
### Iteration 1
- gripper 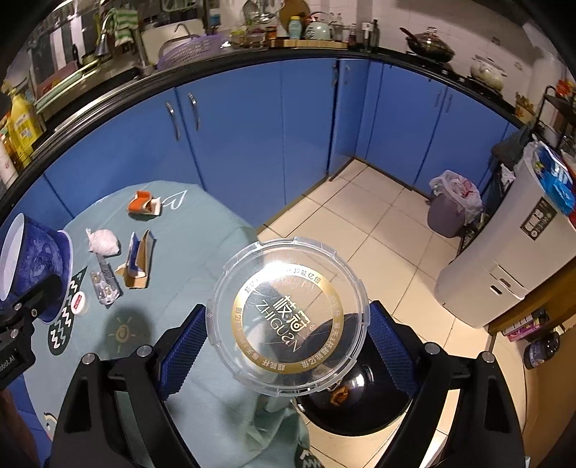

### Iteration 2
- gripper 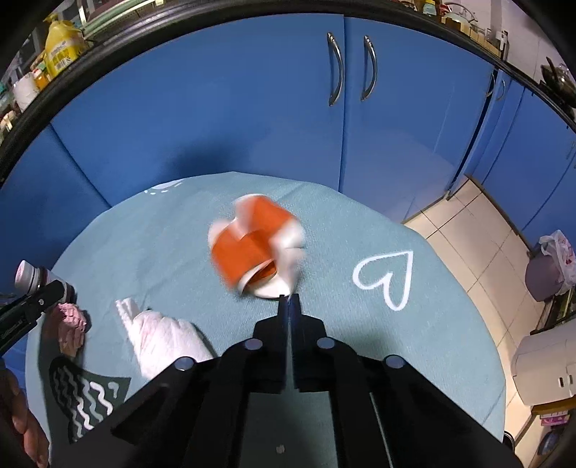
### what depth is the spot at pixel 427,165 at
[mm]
559 mm

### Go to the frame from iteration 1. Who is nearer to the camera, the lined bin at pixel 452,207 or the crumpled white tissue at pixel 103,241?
the crumpled white tissue

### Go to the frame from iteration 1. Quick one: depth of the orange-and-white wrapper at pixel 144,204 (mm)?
294 mm

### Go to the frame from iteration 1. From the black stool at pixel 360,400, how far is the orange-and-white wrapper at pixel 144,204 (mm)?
629 mm

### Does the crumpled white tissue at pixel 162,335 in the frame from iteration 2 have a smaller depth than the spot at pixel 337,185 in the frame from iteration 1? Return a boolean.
true

